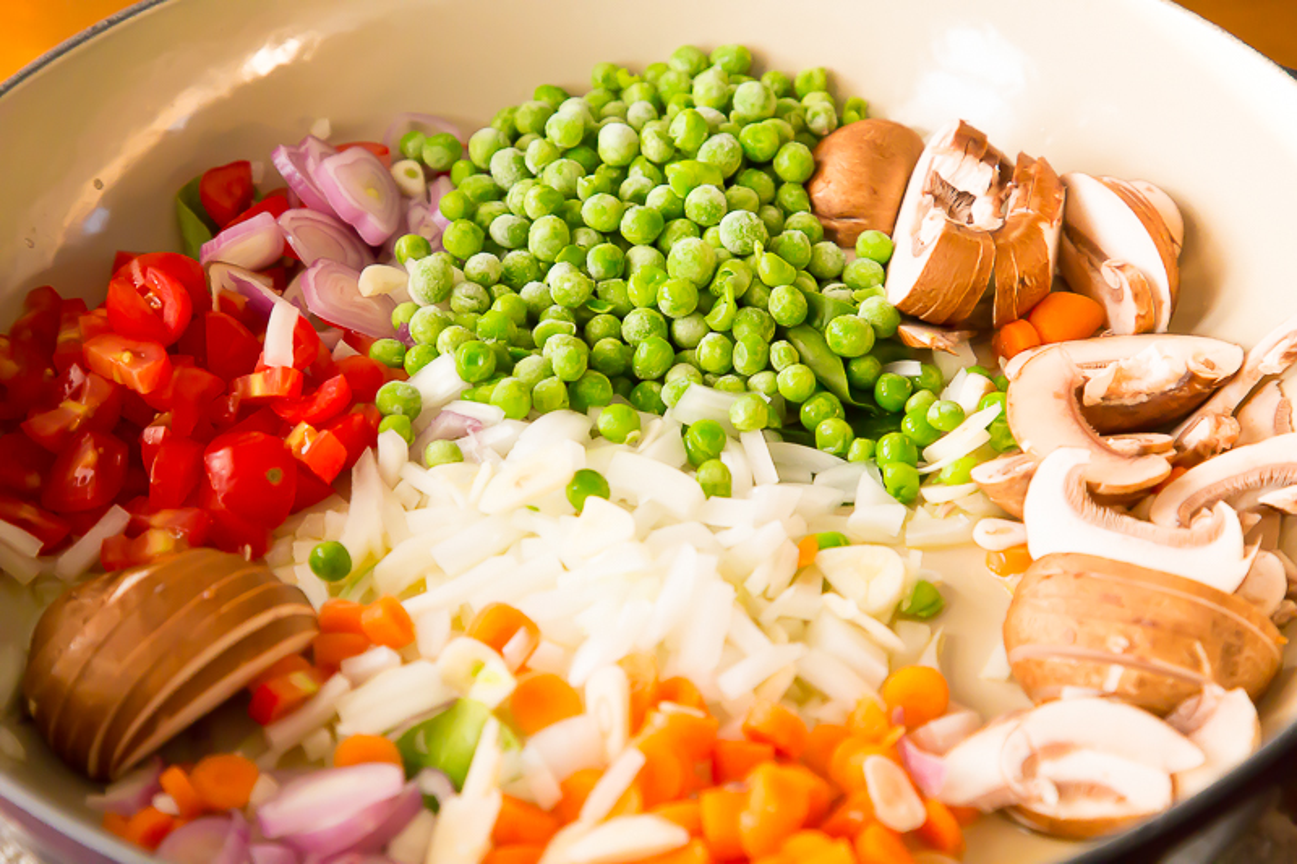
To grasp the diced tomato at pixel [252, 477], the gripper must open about 0.8 inches.
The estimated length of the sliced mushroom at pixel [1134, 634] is 1.7 inches.
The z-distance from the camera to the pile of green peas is 10.2 inches.
